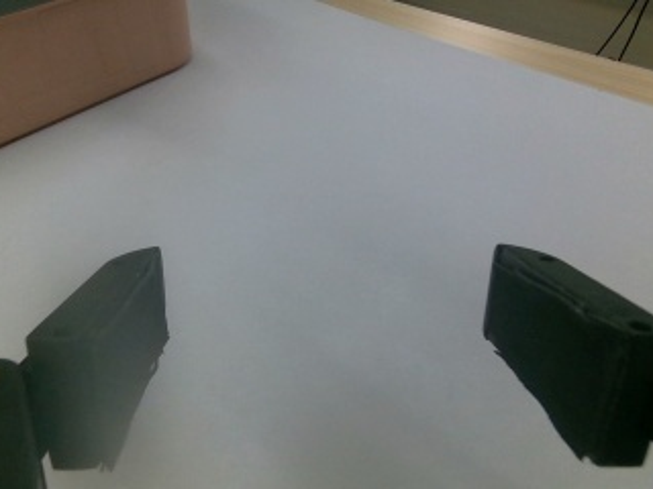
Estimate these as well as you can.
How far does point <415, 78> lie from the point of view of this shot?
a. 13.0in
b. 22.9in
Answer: a.
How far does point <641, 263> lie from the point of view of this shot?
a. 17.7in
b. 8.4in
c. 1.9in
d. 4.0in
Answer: b.
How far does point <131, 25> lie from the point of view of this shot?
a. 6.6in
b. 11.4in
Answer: b.
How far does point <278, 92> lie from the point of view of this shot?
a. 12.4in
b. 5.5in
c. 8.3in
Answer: a.
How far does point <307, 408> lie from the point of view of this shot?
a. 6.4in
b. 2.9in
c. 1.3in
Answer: a.
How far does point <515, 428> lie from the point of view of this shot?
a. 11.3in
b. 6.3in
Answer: b.
